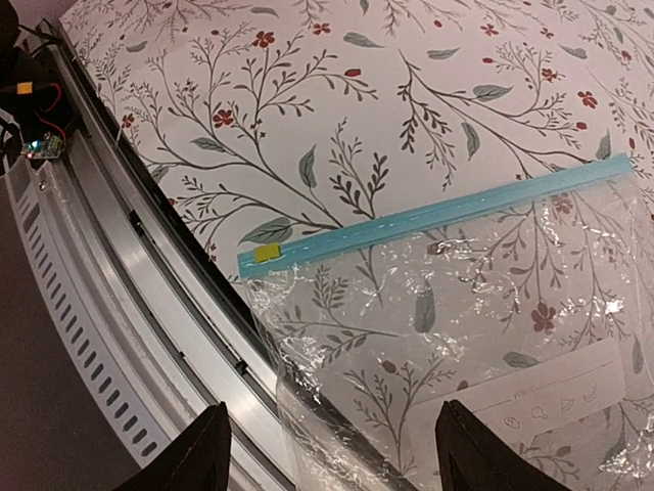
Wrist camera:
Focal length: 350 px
how much deeper in the frame is the point at (115, 135) than the point at (388, 143) Answer: 4 cm.
What's the camera's distance to the point at (148, 176)? Answer: 23 cm.
What's the distance from my viewpoint to the point at (322, 121)? Answer: 22 cm.
Would you say the point at (552, 443) is behind the point at (161, 165), depth-wise, from the camera's view? (yes/no) Answer: No.
depth from camera for the point at (288, 368) Answer: 19 cm.
how far between the point at (288, 368) and the point at (388, 143) Answer: 15 cm.
